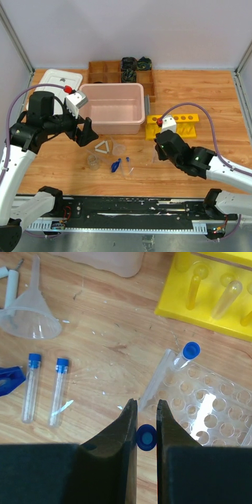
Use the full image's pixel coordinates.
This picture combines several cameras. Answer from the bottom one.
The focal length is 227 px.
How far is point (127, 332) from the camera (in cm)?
27.3
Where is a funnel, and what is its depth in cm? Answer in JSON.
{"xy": [30, 315], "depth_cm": 25.6}
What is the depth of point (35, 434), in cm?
27.4
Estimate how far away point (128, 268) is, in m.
0.24
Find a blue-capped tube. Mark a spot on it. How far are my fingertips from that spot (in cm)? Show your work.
Where the fingertips would meet: at (149, 406), depth ≈ 14.9 cm
Blue-capped tube: at (146, 438), depth ≈ 11.7 cm
Forward = object depth − fingertip depth = 11.7 − 14.9 = -3.2 cm
Right of the fingertips ≈ 0.0 cm
Down from the fingertips ≈ 1.2 cm
Total distance = √(forward² + right² + down²) = √((-3.2)² + 0.0² + 1.2²) = 3.4 cm
